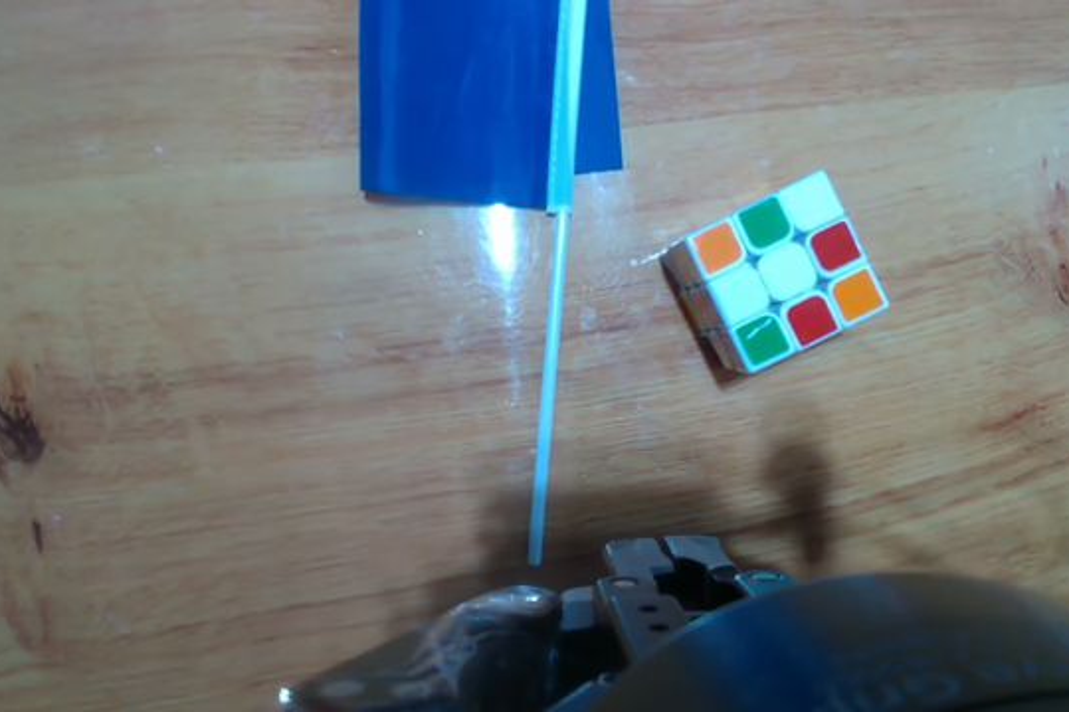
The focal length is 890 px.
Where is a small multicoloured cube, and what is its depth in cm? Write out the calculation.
Position in the image: (775, 275)
Edge pixels: (693, 319), (856, 238)
Span in pixels = √((856 - 693)² + (319 - 238)²) = 182 px
Real span ≈ 6.8 cm
Depth = focal length × real span / span in pixels = 890 × 6.8 / 182 = 33.3 cm
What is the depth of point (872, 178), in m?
0.375
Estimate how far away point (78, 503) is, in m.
0.382
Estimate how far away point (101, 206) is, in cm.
37.7
